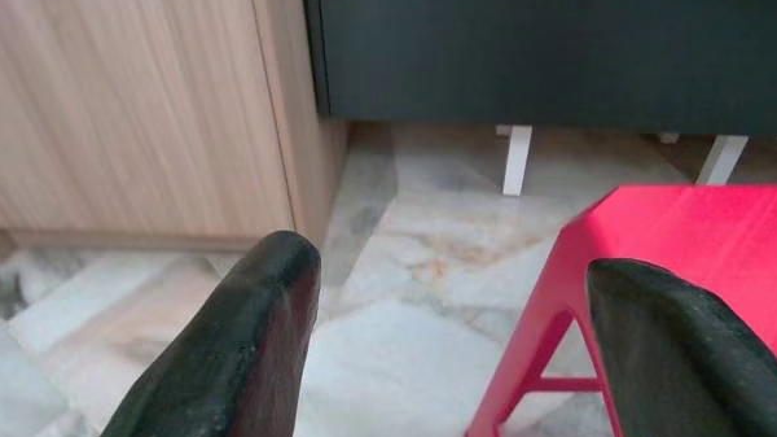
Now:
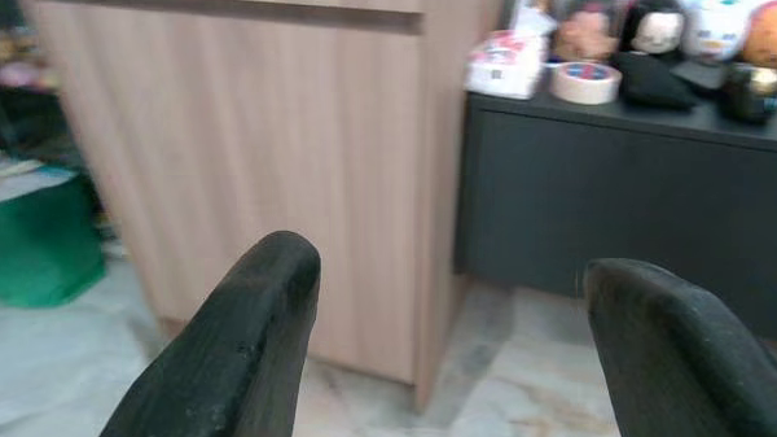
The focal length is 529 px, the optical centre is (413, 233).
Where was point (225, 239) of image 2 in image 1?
[32, 98]
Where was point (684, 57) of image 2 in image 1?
out of view
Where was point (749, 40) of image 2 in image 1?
out of view
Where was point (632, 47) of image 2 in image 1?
out of view
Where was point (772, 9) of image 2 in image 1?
out of view
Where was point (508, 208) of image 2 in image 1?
[364, 26]
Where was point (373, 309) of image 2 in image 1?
[232, 156]
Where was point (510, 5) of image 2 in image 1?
out of view
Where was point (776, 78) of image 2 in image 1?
out of view
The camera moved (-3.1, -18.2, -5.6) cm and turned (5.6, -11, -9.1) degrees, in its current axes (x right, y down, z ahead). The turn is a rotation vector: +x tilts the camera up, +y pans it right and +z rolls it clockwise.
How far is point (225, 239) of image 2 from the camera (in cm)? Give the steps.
Same point in image 1: (32, 98)
Lens distortion: small
Corrected for the turn = (32, 98) rotated by (-5.6, 11, 9.1) degrees = (193, 119)
Disparity in y = 119 − 239 = -120 px
Pixels from centre = 119 − 233 = -114 px
Depth = (focal length × move down − pixels from centre × move ahead) / disparity = (529 × (-18.2) − (-114) × (-5.6)) / (-120) = (-9627.8 − 638.4) / (-120) = -10266.2 / (-120) = 85.6 cm
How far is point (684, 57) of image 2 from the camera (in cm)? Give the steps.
Same point in image 1: out of view, so can't triangulate
Estimated depth ≈ 92.2 cm
